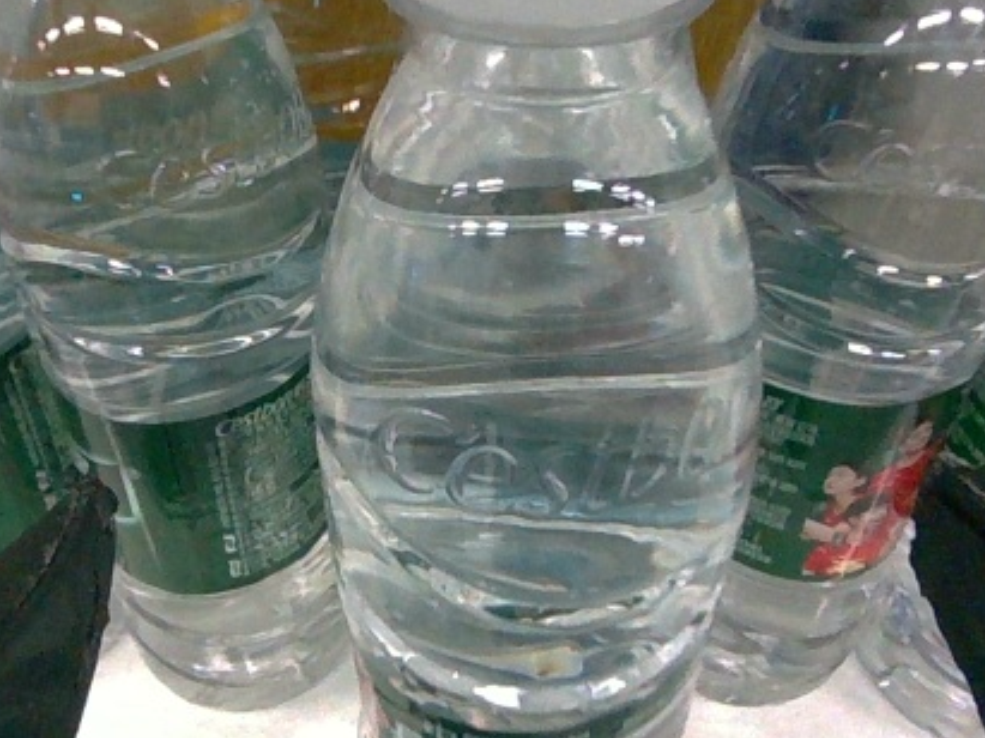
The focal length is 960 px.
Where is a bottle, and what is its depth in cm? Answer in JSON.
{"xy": [538, 358], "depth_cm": 10.2}
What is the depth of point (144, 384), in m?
0.178
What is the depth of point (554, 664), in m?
0.117
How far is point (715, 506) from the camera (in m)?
0.116
